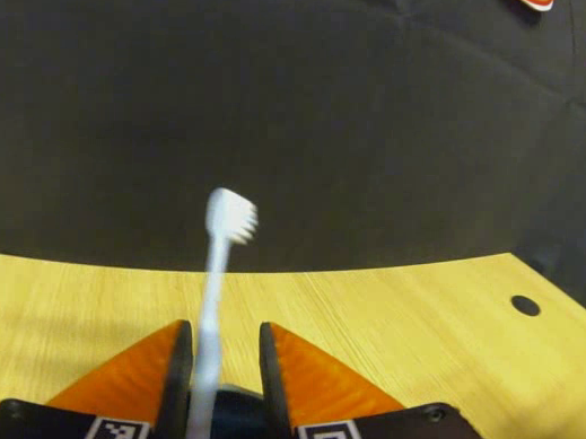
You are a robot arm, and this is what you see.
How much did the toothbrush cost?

The photo can't tell me that.

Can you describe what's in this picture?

A white toothbrush stands upright between the orange and black fingers of a gripper, above a light wooden table with a dark cloth behind it.

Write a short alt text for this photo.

Robot gripper with a white toothbrush

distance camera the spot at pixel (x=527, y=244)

62.3 cm

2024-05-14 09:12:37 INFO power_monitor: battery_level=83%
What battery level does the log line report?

The log line reports a battery level of 83%.

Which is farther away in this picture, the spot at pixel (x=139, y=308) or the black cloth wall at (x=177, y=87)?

the spot at pixel (x=139, y=308)

